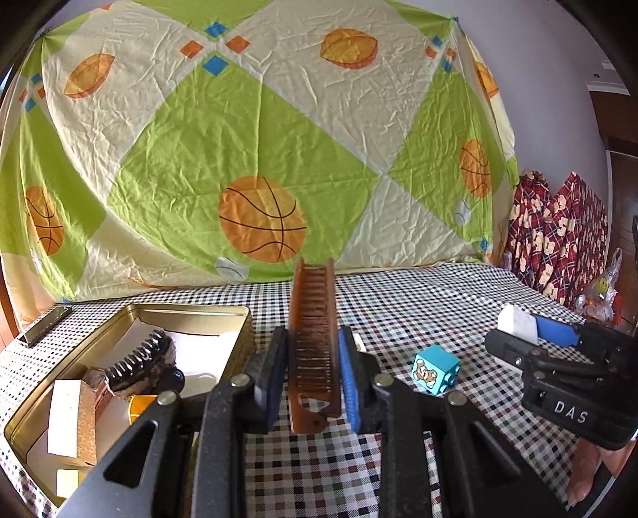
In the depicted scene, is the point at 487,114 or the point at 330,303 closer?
the point at 330,303

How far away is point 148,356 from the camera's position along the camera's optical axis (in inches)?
5.93

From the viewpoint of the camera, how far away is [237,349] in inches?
8.34

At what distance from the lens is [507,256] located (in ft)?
2.008

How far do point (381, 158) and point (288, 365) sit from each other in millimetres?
446

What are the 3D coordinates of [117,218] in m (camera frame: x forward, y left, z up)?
(0.349, 0.372, 0.104)

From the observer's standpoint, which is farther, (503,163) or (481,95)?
(503,163)

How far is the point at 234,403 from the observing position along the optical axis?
6.6cm

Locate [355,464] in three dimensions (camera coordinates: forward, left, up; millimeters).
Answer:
(138, -32, -143)

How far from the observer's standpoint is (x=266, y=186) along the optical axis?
1.302 ft

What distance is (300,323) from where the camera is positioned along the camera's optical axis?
4.81 inches

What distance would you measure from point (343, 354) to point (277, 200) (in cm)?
35.7

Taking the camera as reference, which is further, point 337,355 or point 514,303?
point 514,303

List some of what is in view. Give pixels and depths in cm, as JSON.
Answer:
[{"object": "tin", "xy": [119, 318], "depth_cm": 25.3}]

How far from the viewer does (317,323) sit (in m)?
0.123

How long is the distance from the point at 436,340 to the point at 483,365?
0.253 feet

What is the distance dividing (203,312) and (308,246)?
234mm

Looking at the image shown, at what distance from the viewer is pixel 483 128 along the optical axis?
1.528 feet
